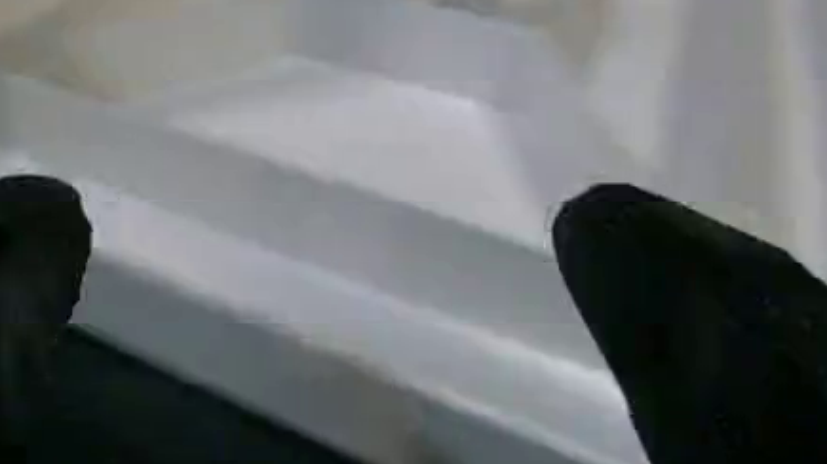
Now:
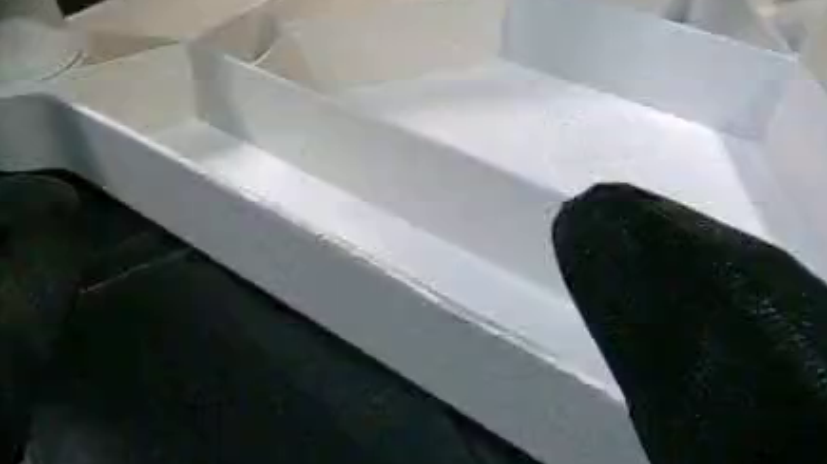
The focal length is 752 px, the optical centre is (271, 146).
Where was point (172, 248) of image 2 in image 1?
out of view
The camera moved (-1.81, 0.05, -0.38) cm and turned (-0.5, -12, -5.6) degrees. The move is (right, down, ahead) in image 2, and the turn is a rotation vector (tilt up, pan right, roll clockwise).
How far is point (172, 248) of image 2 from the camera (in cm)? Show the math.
In image 1: out of view, so can't triangulate
Estimated depth ≈ 25.6 cm
